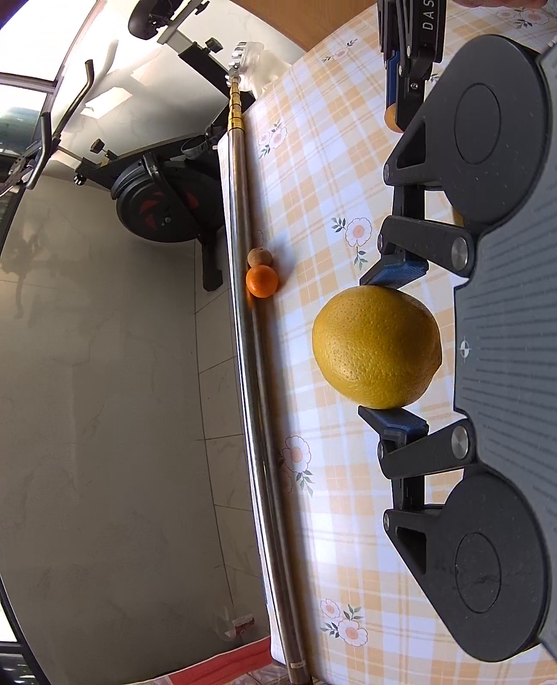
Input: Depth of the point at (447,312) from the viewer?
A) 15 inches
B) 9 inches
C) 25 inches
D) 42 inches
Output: B)
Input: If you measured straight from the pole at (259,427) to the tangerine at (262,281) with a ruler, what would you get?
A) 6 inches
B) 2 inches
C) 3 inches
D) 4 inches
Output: A)
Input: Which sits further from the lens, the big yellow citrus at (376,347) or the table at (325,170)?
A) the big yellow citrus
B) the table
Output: B)
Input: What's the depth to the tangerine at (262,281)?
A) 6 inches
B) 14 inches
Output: B)
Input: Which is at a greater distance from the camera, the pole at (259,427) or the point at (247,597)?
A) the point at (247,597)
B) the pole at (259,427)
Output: A)
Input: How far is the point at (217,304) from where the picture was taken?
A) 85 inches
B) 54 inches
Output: B)
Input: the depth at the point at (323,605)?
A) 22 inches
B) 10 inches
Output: B)
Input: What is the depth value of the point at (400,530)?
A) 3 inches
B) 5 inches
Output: A)
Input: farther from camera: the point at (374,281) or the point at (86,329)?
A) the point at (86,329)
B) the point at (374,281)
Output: A)
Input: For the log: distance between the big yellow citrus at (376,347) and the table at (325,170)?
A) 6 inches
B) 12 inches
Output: B)
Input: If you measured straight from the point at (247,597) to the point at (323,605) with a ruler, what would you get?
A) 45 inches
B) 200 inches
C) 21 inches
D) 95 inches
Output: A)
